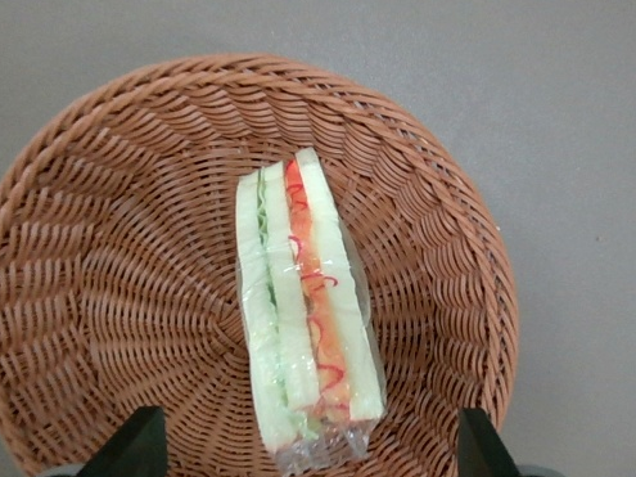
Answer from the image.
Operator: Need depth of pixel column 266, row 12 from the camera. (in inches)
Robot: Roughly 11.6 in from the viewpoint.
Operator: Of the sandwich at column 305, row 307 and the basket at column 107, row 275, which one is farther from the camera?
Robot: The more distant is the basket.
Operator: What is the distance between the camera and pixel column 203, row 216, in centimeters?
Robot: Roughly 29.8 cm.
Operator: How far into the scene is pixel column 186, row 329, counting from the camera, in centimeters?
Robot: Close to 30.7 cm.
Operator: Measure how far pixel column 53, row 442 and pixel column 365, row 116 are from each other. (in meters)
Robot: They're about 0.255 m apart.
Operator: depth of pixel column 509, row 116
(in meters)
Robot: That's 0.290 m.
